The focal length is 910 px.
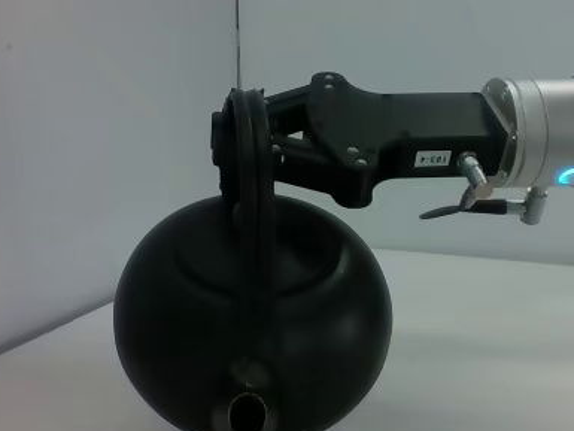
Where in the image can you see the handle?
(242, 152)

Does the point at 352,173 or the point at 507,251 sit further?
the point at 507,251

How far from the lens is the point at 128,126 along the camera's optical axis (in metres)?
0.782

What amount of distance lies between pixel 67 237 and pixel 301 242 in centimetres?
36.7

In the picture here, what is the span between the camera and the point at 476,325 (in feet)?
2.244

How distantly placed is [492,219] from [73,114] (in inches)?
16.44

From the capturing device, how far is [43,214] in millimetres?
688

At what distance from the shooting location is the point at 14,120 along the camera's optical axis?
0.647m

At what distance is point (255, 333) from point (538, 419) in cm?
22.3

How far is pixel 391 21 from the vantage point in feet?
2.913

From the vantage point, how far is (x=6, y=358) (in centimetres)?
63.7

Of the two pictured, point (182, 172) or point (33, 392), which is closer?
point (33, 392)

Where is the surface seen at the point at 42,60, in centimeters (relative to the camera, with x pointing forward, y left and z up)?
(67.1, 18.2, 11.6)

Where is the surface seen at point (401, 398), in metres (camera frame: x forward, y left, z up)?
(0.551, -0.068, -0.110)

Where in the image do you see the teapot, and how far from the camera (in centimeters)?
(252, 339), 36.7 centimeters

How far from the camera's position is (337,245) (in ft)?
1.310

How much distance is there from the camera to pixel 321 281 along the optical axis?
0.383 m

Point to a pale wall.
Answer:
(55, 55)

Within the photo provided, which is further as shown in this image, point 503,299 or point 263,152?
point 503,299

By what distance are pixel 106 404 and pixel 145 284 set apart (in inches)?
7.31
